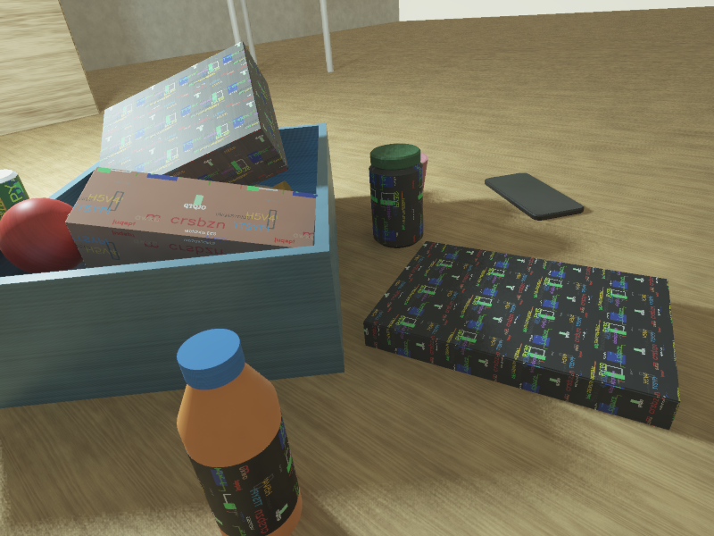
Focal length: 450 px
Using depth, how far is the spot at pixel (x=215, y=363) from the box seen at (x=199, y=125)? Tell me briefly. The spot at pixel (x=215, y=363) and the box seen at (x=199, y=125) are 349 mm apart.
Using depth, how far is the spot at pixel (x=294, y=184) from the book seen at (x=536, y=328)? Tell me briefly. The spot at pixel (x=294, y=184) and the book seen at (x=536, y=328) are 449 mm apart.
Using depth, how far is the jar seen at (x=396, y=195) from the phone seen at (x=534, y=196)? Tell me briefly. The jar seen at (x=396, y=195) and the phone seen at (x=534, y=196) are 245 mm apart.
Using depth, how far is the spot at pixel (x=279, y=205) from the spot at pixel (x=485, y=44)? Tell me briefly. The spot at pixel (x=279, y=205) and the spot at pixel (x=485, y=44) are 2480 mm apart.
